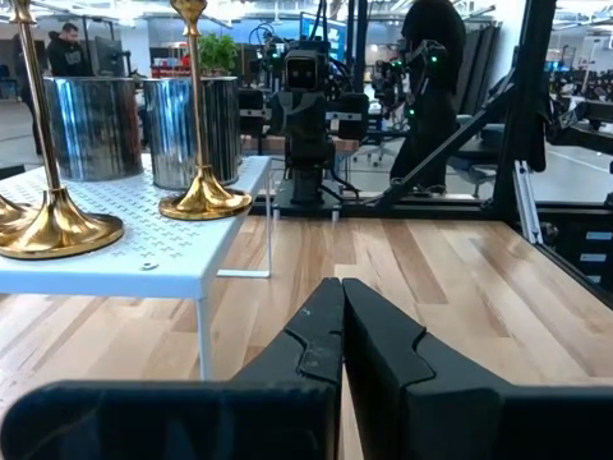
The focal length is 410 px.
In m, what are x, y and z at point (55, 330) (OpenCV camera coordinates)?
(-0.260, 0.104, 0.424)

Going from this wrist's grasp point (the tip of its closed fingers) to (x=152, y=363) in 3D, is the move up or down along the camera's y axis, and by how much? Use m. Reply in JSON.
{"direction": "down", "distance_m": 0.102}

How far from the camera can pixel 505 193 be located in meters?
0.749

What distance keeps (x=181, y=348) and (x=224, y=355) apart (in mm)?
44

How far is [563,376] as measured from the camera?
1.151 ft

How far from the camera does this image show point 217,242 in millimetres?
246

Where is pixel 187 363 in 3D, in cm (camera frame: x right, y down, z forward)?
(-10.9, 12.2, 37.4)

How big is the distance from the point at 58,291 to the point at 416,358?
206 millimetres

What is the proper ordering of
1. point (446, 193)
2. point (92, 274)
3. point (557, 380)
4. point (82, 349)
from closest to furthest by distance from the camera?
point (92, 274), point (557, 380), point (82, 349), point (446, 193)

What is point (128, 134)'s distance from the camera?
0.389m

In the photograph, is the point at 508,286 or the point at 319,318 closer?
the point at 319,318

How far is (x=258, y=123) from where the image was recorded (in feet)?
1.965

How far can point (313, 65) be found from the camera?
1.874ft

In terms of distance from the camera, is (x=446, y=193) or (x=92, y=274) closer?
(x=92, y=274)

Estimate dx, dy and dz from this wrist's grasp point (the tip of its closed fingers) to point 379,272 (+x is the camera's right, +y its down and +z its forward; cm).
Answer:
(8.5, 3.6, 42.9)

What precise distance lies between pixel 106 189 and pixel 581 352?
454mm

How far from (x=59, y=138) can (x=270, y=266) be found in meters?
0.277

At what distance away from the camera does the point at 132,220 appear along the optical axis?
279 millimetres

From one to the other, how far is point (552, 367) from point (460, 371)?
0.373m

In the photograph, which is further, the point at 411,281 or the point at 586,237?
the point at 586,237

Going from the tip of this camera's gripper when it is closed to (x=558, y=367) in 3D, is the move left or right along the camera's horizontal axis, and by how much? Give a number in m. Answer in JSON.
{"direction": "right", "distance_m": 0.213}

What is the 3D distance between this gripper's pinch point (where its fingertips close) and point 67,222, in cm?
19.8

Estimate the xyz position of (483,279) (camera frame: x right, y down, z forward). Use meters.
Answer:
(0.222, 0.062, 0.519)

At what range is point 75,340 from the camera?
0.407 meters

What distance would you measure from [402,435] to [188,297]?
0.538ft

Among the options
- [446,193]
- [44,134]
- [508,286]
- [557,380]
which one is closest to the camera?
[44,134]

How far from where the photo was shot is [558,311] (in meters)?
0.447
